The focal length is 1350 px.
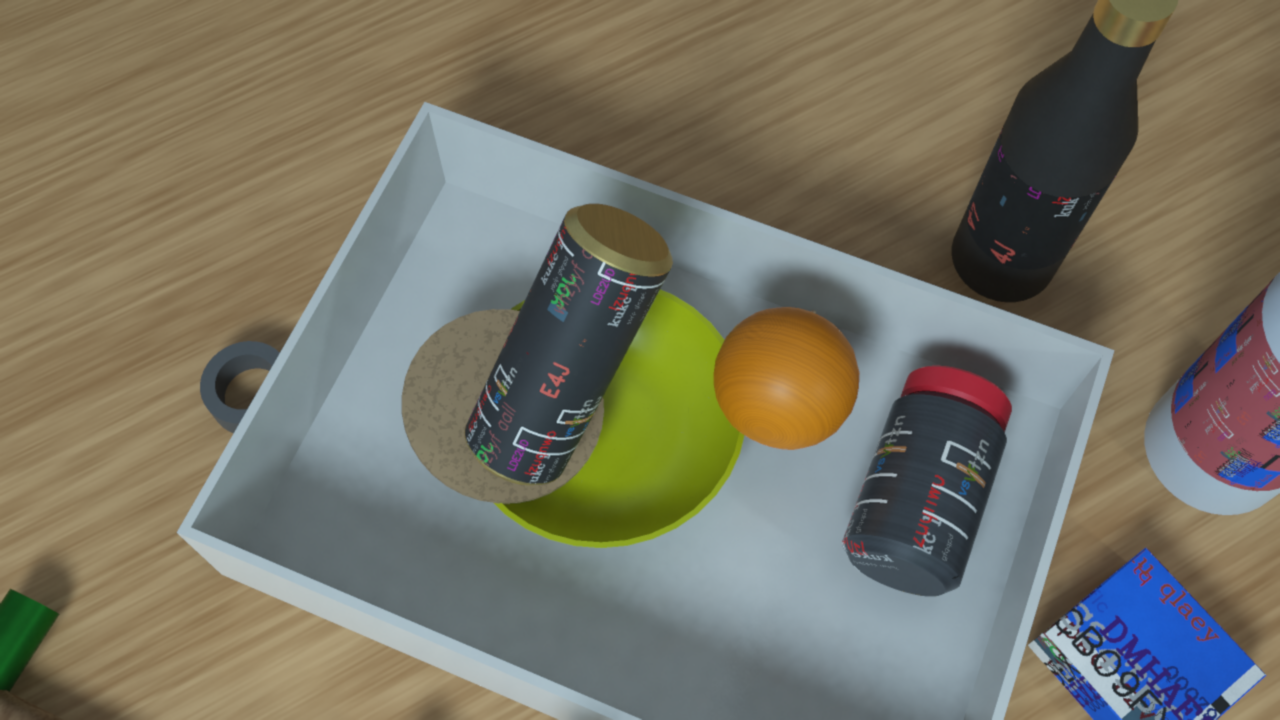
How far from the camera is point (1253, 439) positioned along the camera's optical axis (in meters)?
0.632

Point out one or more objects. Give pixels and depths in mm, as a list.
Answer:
- box [1146, 650]: 654 mm
- jar [929, 482]: 652 mm

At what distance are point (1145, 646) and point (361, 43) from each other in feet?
1.849

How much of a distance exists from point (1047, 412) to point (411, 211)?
36.7cm

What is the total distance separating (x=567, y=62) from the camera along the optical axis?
82.8 centimetres

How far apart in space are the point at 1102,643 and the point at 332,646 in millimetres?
381

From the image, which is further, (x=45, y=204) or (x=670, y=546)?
(x=45, y=204)

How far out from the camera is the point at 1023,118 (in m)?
0.641

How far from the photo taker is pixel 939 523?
645 mm

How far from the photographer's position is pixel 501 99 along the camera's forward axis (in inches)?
32.16

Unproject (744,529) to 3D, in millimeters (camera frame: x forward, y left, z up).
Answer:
(705, -55, -89)

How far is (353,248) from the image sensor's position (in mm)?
694

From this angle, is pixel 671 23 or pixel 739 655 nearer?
pixel 739 655

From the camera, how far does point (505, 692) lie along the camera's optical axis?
25.96 inches

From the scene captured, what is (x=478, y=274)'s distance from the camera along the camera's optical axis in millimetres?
765

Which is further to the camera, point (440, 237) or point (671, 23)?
point (671, 23)

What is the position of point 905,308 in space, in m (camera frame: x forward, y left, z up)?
(0.705, -0.139, 0.027)

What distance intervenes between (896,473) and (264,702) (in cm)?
33.3
